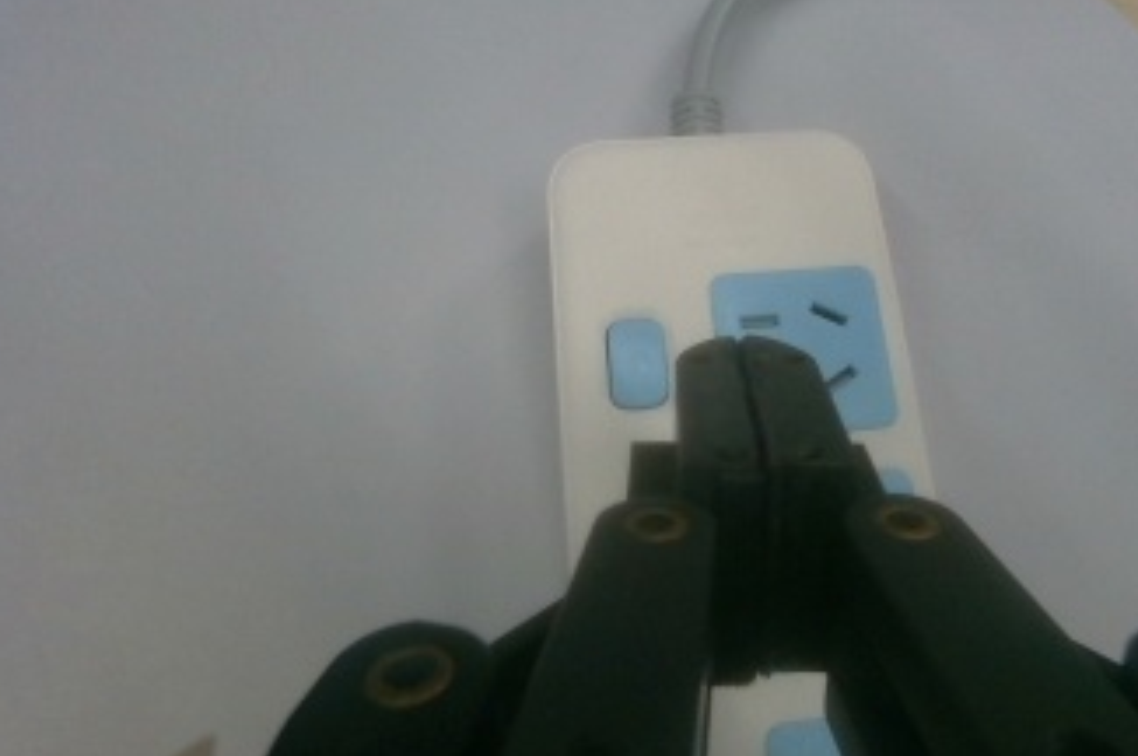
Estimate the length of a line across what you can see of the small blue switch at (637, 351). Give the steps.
Actual size ≈ 1.8 cm
Edges: (637, 320), (637, 407)
Size in pixels = 407 − 320 = 87 px
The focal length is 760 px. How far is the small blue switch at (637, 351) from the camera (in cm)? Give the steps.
Distance = focal length × actual size / size in pixels = 760 × 1.8 / 87 = 15.7 cm
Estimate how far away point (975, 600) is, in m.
0.06
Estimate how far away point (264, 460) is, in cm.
16.6
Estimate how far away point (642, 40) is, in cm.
20.6
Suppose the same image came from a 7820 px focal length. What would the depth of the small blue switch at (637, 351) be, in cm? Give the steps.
Distance = focal length × actual size / size in pixels = 7820 × 1.8 / 87 = 161.8 cm
